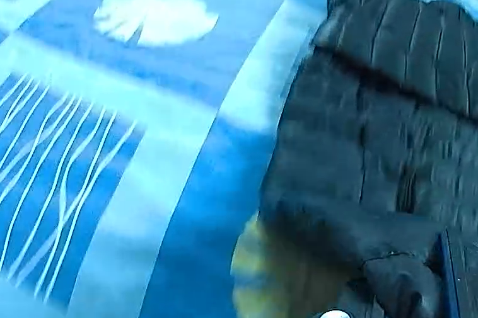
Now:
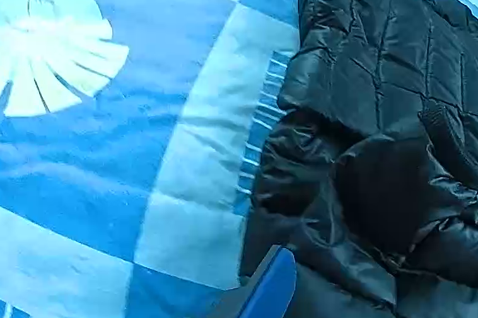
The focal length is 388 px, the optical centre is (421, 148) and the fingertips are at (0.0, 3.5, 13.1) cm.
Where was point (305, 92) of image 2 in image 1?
[326, 38]
